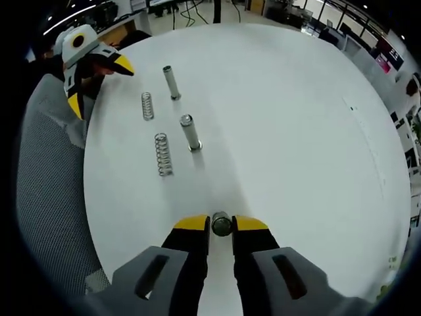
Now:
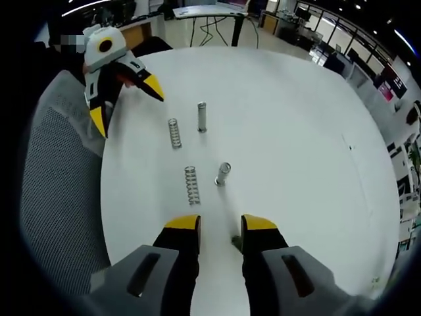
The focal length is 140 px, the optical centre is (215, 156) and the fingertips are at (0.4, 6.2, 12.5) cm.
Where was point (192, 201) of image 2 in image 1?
[163, 172]
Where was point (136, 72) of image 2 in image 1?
[107, 56]
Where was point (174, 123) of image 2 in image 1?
[147, 97]
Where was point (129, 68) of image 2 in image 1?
[101, 55]
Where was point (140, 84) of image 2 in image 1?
[113, 67]
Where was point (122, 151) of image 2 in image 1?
[102, 135]
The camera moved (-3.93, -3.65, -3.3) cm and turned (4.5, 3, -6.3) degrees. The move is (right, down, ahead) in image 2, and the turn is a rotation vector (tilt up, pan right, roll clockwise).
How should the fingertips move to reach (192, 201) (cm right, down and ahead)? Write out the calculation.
Match in image 1: (163, 172)
Lens distortion: small
Corrected for the turn = (163, 172) rotated by (-4.5, -3, 6.3) degrees = (152, 177)
Parallax in x = 152 - 192 = -40 px
Pixels from centre = 152 - 215 = -63 px
Depth = (focal length * move right - pixels from centre * move ahead) / parallax = (140 * (-3.93) - (-63) * (-3.3)) / (-40) = (-550.2 - 207.9) / (-40) = -758.1 / (-40) = 19.0 cm
Right of the camera: about -3.3 cm
Down from the camera: about 6.5 cm
From the fingertips = (right, down, depth) - fingertips = (-3.3, 6.5, 19.0) - (0.4, 6.2, 12.5) = (-3.7, 0.3, 6.5) cm
Would the fingertips close on that exact spot? no
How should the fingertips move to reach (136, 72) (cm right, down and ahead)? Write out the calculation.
Match in image 1: (107, 56)
Lens distortion: too large to triangulate
Depth: about 16.9 cm
Right of the camera: about -12.7 cm
Down from the camera: about -13.6 cm
From the fingertips = (right, down, depth) - fingertips = (-12.7, -13.6, 16.9) - (0.4, 6.2, 12.5) = (-13.1, -19.8, 4.4) cm
Would the fingertips close on that exact spot? no
